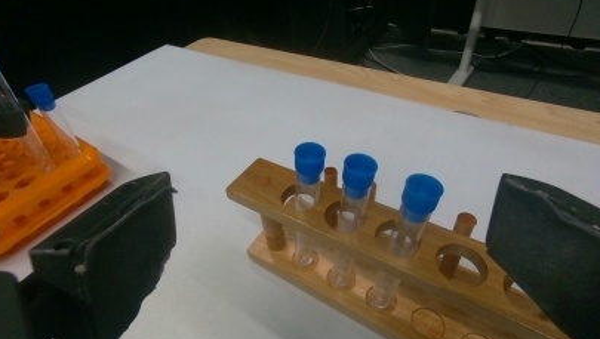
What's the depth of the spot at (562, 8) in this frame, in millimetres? 1292
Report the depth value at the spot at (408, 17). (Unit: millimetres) 1752
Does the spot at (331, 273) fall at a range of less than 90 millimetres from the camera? Nope.
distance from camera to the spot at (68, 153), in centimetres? 30.6
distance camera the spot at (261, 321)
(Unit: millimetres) 225
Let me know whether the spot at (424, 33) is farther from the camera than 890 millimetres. Yep.
